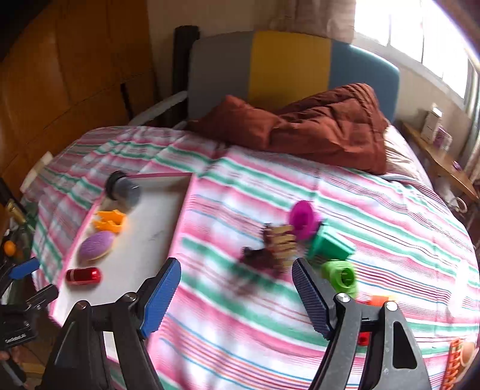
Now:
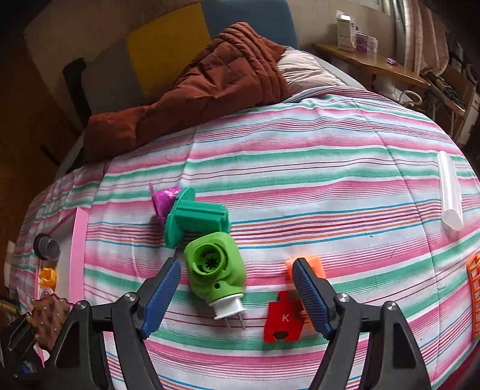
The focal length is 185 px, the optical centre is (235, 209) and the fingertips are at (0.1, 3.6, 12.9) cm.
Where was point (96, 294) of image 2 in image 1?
[200, 270]
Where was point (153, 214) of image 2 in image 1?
[284, 223]
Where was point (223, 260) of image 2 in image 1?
[355, 281]
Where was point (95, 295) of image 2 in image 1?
[199, 271]
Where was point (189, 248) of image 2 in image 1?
[333, 265]
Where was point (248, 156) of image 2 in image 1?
[358, 212]
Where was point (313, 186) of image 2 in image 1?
[391, 253]
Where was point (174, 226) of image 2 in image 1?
[319, 243]
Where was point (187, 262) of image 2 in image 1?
[327, 274]
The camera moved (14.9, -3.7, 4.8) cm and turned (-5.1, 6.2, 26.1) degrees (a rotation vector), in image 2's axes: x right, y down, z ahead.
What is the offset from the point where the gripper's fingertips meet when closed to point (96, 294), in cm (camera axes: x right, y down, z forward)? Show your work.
In image 1: (200, 270)
Lens distortion: too large to triangulate
Depth by eye ~ 17.2 cm
Right of the camera ~ -18.5 cm
Down from the camera ~ 11.2 cm
From the fingertips = (right, down, depth) - fingertips = (-18.5, 11.2, 17.2) - (0.1, 3.6, 12.9) = (-18.6, 7.6, 4.3) cm
Is that point where the fingertips would close? no
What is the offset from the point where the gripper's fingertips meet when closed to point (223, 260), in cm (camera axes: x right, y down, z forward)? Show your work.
In image 1: (355, 281)
Lens distortion: too large to triangulate
Depth by eye ~ 14.1 cm
Right of the camera = (x - centre x) * depth / focal length = (223 - 235) * 14.1 / 185 = -0.9 cm
Down from the camera = (y - centre y) * depth / focal length = (260 - 209) * 14.1 / 185 = 3.9 cm
From the fingertips = (right, down, depth) - fingertips = (-0.9, 3.9, 14.1) - (0.1, 3.6, 12.9) = (-1.0, 0.3, 1.2) cm
Is that point where the fingertips would close? maybe
